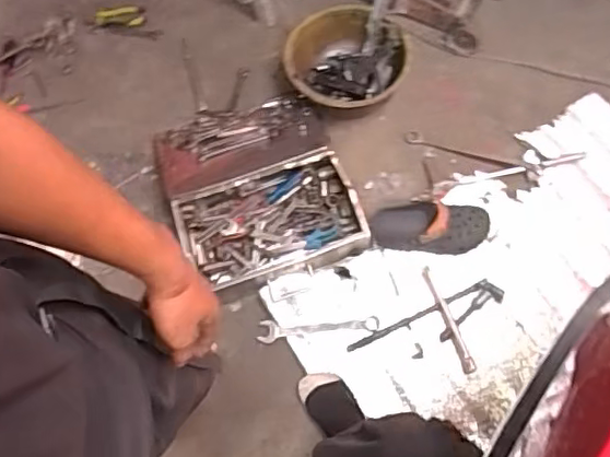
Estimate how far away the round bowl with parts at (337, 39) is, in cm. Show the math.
Edges: (280, 58), (409, 58)
True size across the line of sight ≈ 33.8 cm
Size in the image = 409 − 280 = 129 px
Focal length ≈ 640 px
Depth = focal length × true size / size in the image = 640 × 33.8 / 129 = 167.7 cm
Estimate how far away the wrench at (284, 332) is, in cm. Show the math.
Edges: (263, 332), (378, 328)
True size across the line of sight ≈ 25.3 cm
Size in the image = √((378 − 263)² + (332 − 328)²) = 115 px
Depth = focal length × true size / size in the image = 640 × 25.3 / 115 = 140.8 cm
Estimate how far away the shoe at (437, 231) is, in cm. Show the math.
Edges: (368, 222), (489, 232)
True size across the line of sight ≈ 27.7 cm
Size in the image = √((489 − 368)² + (232 − 222)²) = 121 px
Depth = focal length × true size / size in the image = 640 × 27.7 / 121 = 146.5 cm
